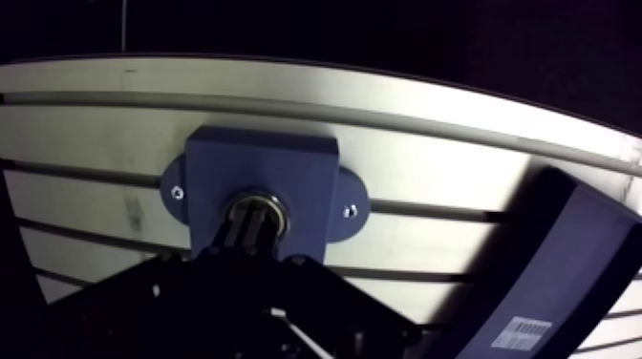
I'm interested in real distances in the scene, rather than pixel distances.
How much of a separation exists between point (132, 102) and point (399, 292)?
0.210 meters

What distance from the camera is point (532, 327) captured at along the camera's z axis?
251 mm

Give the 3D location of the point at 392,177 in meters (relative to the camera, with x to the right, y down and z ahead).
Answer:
(0.042, -0.007, 0.202)

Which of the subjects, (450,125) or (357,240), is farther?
(357,240)

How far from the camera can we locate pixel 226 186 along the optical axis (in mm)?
179

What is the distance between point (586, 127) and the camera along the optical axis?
184 millimetres

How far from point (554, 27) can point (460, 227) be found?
0.448 ft

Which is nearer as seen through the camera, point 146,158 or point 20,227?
point 146,158

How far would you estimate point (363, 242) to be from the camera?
221mm

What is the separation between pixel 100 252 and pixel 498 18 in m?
0.295

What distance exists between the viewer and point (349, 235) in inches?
8.13

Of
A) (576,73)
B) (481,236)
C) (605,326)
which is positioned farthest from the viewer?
(605,326)

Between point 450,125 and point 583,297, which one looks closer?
point 450,125

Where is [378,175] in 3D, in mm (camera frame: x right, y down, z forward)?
(34, -8, 202)

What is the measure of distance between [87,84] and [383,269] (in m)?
0.222

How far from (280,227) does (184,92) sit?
0.088 metres

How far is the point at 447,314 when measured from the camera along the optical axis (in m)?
0.249

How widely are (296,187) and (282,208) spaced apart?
1.2cm

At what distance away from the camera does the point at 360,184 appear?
197mm

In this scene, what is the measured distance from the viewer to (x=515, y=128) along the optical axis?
187 millimetres

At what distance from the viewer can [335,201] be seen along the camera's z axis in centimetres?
19.8

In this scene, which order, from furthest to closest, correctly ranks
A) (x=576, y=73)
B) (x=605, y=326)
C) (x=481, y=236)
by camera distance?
1. (x=605, y=326)
2. (x=481, y=236)
3. (x=576, y=73)

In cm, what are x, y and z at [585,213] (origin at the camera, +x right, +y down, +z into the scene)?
(18.8, 1.7, 20.6)
